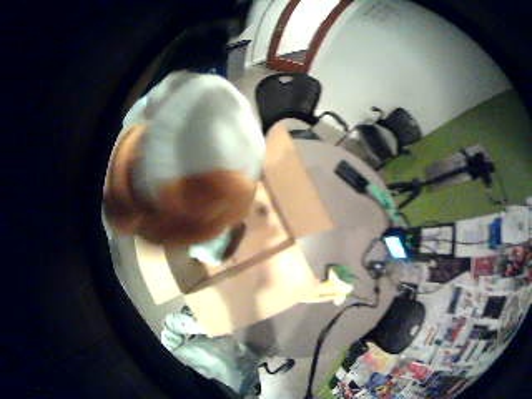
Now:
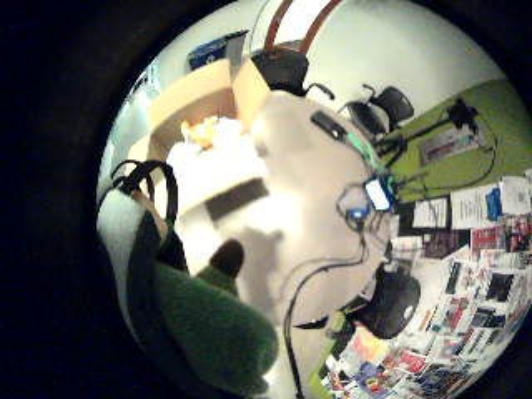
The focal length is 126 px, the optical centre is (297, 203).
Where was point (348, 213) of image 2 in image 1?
[370, 265]
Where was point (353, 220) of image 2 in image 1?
[374, 271]
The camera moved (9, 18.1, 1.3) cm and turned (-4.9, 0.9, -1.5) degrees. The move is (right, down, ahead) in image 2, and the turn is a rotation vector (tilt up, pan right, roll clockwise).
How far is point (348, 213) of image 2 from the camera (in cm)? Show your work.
In image 1: (370, 265)
Lens distortion: too large to triangulate
Depth by eye: about 42.1 cm
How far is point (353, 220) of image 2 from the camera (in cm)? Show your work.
In image 1: (374, 271)
Lens distortion: too large to triangulate
Depth by eye: about 42.2 cm
